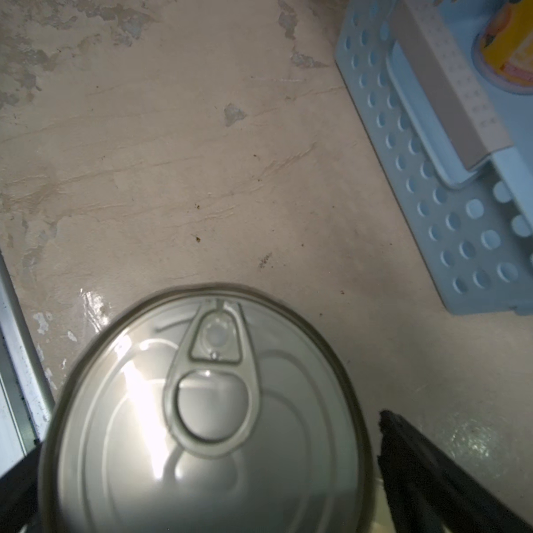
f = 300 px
Q: Measure the sideways offset of the orange-yellow can at [532, 41] from the jaws.
A: right by 18.9 centimeters
Q: Please report the up or down distance, in the wrist camera image, between the gripper's pointing line and the orange-yellow can at [532, 41].
A: up by 12.2 centimeters
